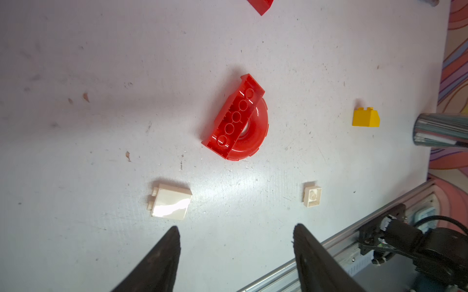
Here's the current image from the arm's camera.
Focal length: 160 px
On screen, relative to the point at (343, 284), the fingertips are higher.
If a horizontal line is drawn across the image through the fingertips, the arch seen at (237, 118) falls above it.
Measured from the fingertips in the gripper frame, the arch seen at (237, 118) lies 3 millimeters to the right, 23 millimeters up and 129 millimeters forward.
